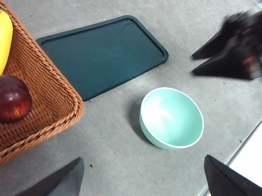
(1) How far is the tray seen at (x=101, y=53) in front of your fingers, counting only the direction they point? Spell it out.
Solution: thirty-seven centimetres
(2) Looking at the image, how far left or right of the fingertips is the tray seen at (x=101, y=53)? Spell it out.
Solution: ten centimetres to the left
(3) As viewed from the wrist camera, by how much is the tray seen at (x=101, y=53) above or below the gripper's line? Spell it out.
Solution: three centimetres up
(4) How far ahead of your fingertips is the plum seen at (x=10, y=98), counting only the way the gripper faces? Spell it out.
Solution: sixteen centimetres
(5) How big is the sideways gap from the hand to the plum seen at (x=10, y=98), and which way? Spell it out.
Solution: eighteen centimetres to the left
